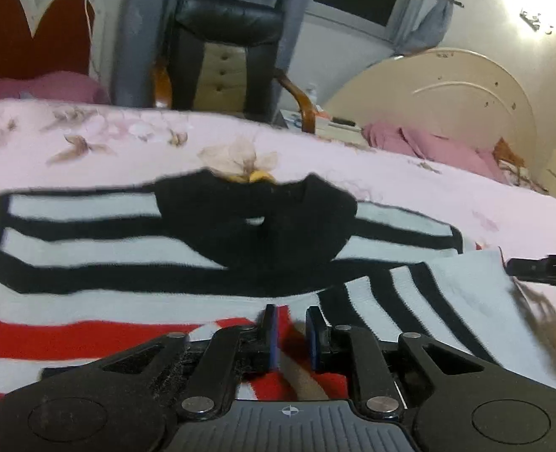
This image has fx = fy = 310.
What's the camera's distance to the surface at (214, 218)? A rough figure will do. Answer in a sentence.
Answer:
The surface at (214, 218) sits about 0.21 metres away.
Estimate depth: the surface at (524, 368). A rough figure will do. Answer in a sentence.
Answer:
Its depth is about 0.17 metres.
Camera-to-surface at (474, 315) range? A rough figure will do. Tell me briefly.
Answer:
0.20 metres from the camera.
For this image, determine the depth of the surface at (218, 11). A rough figure will do. Tell me briefly.
Answer:
0.98 metres from the camera.
is the camera less than 0.1 metres away from the surface at (211, 309)
Answer:
no
How far does the surface at (538, 138) lie from the point of view of this shot? A rough figure will do. Answer in a sentence.
Answer:
It's about 1.89 metres away.
If you stretched a string from the surface at (211, 309) straight to the surface at (214, 218), how long would it be? A rough figure will do. Tell me briefly.
Answer:
About 0.07 metres, straight-line.
